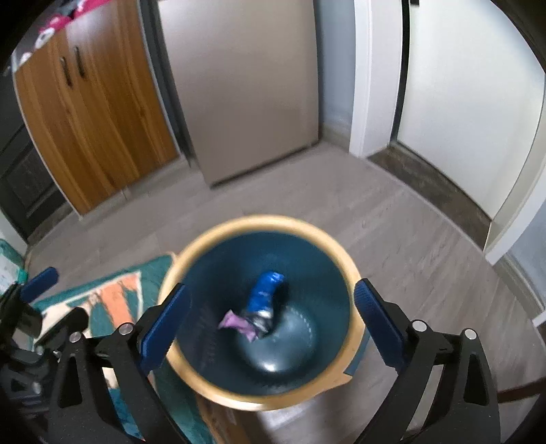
From the viewpoint of this photo, point (267, 279) is 391 mm away.
Of point (216, 168) and the purple wrapper @ (239, 323), the one farther from the camera is point (216, 168).
The distance between the lens and the blue wrapper @ (265, 296) is 388 mm.
